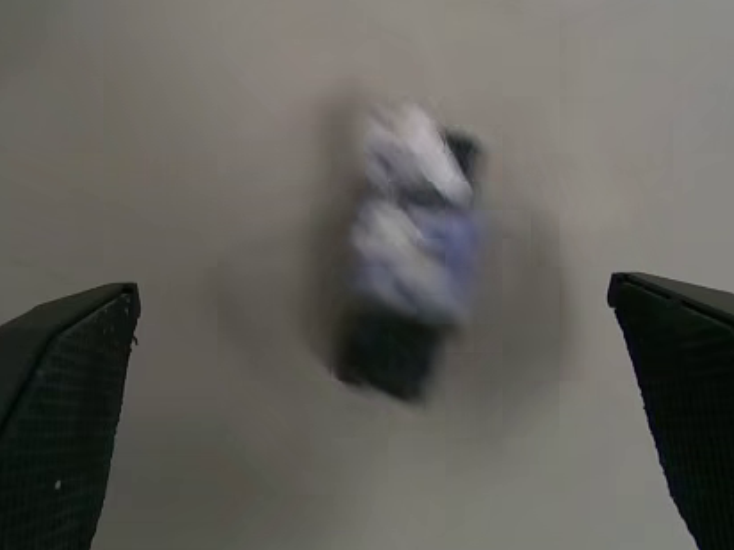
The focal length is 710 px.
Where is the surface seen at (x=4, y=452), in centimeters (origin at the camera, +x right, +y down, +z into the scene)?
(-3.2, 1.6, 6.0)

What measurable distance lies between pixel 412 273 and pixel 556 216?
27 millimetres

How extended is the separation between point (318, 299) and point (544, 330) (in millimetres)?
37

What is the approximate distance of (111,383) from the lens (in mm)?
89

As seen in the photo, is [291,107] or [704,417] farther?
[291,107]

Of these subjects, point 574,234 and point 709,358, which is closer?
point 709,358

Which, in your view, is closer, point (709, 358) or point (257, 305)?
point (709, 358)

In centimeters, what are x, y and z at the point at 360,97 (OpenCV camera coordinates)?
(-0.1, -3.1, 12.0)

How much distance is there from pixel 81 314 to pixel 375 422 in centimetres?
5.2

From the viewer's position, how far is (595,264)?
121mm

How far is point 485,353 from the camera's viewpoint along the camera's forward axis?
0.116m

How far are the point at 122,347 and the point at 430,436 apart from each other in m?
0.050

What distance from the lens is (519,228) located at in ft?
0.394

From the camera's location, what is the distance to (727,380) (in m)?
0.077

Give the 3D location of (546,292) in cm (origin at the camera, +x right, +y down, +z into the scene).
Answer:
(2.9, 0.3, 11.8)

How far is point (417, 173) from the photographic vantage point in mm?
117

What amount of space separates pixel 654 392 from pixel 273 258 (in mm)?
60

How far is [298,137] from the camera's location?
119 millimetres

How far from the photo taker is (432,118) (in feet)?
0.398

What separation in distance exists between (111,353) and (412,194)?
0.054 m

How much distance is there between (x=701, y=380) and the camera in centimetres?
8.3
